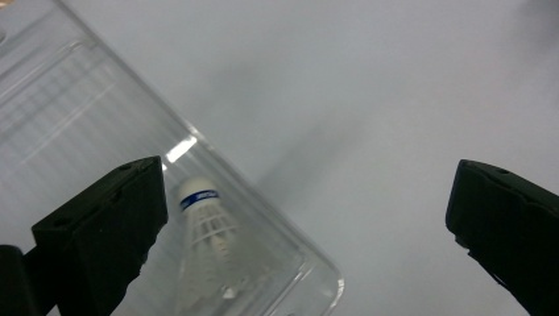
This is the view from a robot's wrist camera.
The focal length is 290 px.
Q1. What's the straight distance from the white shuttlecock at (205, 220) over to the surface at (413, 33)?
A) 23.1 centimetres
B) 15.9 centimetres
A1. A

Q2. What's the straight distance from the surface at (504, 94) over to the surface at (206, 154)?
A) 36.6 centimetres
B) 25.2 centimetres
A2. B

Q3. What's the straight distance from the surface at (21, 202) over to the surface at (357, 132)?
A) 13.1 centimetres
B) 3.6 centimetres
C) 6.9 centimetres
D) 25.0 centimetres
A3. D

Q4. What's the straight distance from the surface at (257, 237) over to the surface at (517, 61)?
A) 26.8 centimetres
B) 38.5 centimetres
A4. A

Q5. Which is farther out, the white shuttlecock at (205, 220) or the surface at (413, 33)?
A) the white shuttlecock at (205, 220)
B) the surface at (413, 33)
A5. B

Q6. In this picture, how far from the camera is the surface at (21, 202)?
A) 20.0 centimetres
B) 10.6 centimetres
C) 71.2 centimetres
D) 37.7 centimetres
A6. A

